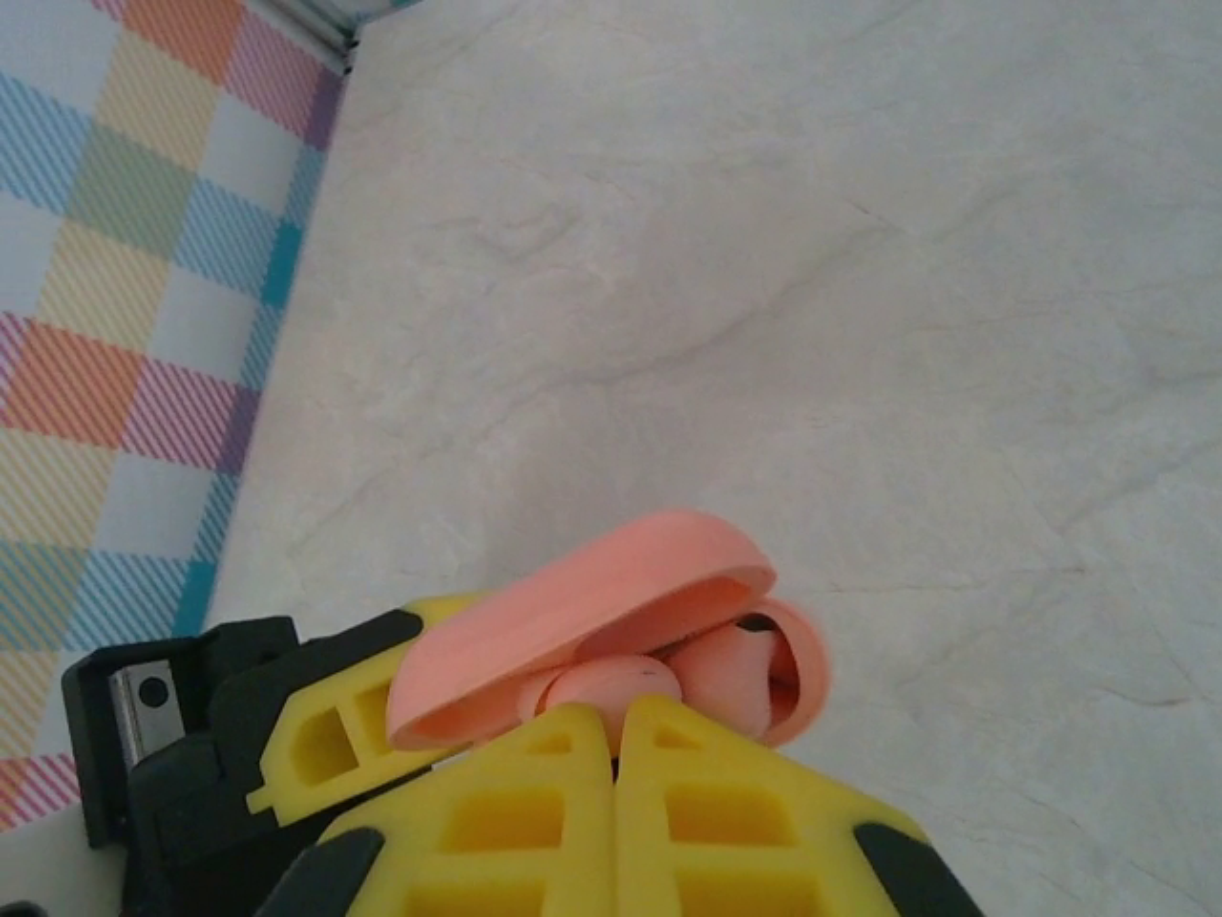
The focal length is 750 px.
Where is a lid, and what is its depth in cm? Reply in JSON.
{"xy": [673, 574], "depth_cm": 9.3}
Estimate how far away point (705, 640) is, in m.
0.104
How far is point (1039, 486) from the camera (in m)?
0.311
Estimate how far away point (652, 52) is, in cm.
49.3
